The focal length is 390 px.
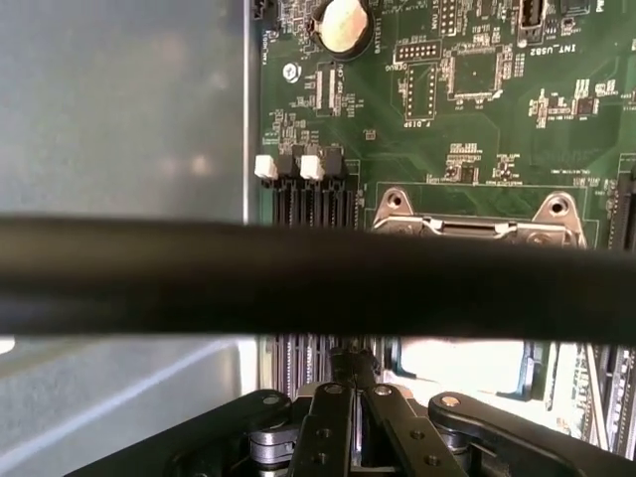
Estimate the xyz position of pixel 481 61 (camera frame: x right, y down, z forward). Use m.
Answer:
(0.057, -0.063, 0.135)

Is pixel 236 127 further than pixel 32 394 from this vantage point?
Yes

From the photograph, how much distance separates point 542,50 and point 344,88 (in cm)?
7.0

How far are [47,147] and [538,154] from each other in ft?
0.481

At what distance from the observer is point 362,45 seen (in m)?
0.149

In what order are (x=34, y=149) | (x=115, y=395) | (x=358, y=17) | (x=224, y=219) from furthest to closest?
(x=224, y=219)
(x=358, y=17)
(x=115, y=395)
(x=34, y=149)

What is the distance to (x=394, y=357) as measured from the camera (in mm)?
157

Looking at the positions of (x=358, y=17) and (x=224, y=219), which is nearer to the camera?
(x=358, y=17)

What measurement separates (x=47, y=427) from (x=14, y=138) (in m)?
0.074

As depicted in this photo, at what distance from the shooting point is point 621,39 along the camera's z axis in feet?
0.392

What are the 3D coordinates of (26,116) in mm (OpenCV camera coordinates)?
(-69, -30, 92)

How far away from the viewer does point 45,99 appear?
0.096m

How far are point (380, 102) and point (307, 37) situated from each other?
0.139 feet

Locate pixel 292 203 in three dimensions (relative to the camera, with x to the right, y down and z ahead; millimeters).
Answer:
(-11, -17, 167)

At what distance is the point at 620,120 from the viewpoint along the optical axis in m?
0.122

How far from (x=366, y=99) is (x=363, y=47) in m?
0.020

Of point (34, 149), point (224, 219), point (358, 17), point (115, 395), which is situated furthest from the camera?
point (224, 219)

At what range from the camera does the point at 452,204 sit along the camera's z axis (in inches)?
5.72

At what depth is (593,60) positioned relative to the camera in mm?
123

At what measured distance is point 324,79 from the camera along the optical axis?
0.523 feet

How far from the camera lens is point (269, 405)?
5.07 inches
